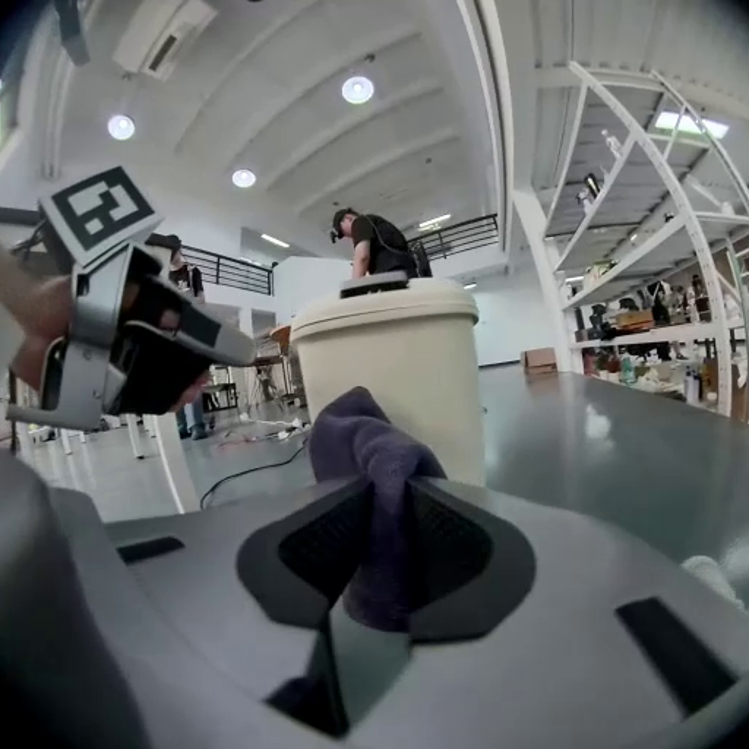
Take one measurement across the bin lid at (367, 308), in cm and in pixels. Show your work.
Physical span ≈ 17.3 cm
Edges: (296, 316), (472, 297)
Span in pixels = √((472 - 296)² + (316 - 297)²) = 177 px
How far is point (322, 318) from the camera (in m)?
0.195
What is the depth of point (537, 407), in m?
1.091
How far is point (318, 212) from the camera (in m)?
6.061
